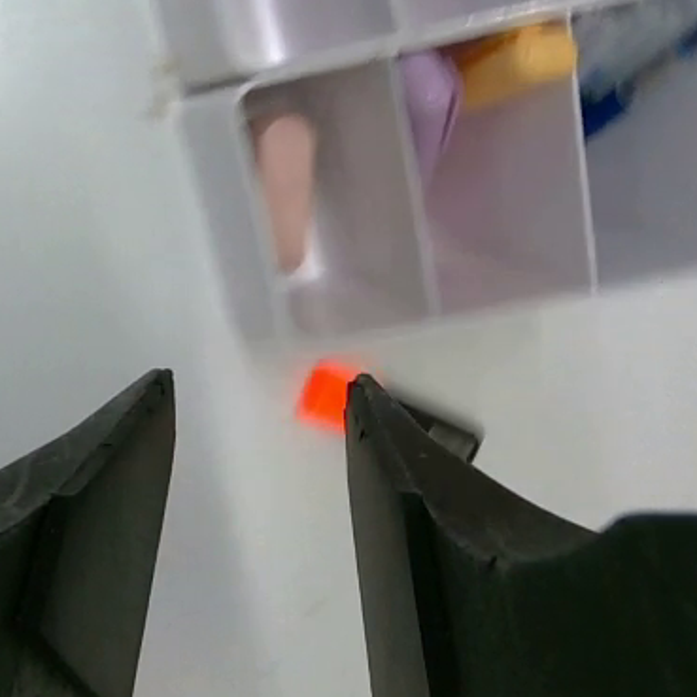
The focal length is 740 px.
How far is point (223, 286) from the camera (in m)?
0.311
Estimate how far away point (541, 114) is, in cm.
24.6
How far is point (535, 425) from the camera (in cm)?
40.9
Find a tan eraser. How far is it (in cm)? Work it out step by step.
Pixel: (284, 138)
Opposite edges: (281, 114), (300, 264)
Apparent span = √((300 - 281)² + (264 - 114)²) = 151 px
Physical span ≈ 6.0 cm
Distance = focal length × physical span / apparent span = 740 × 6.0 / 151 = 29.4 cm
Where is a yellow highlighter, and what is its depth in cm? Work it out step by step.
Pixel: (507, 63)
Opposite edges: (463, 80), (573, 41)
Apparent span = √((573 - 463)² + (80 - 41)²) = 117 px
Physical span ≈ 3.4 cm
Distance = focal length × physical span / apparent span = 740 × 3.4 / 117 = 21.5 cm
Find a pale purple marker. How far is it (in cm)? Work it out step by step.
Pixel: (431, 82)
Opposite edges: (411, 120), (459, 111)
Apparent span = √((459 - 411)² + (120 - 111)²) = 49 px
Physical span ≈ 1.6 cm
Distance = focal length × physical span / apparent span = 740 × 1.6 / 49 = 24.2 cm
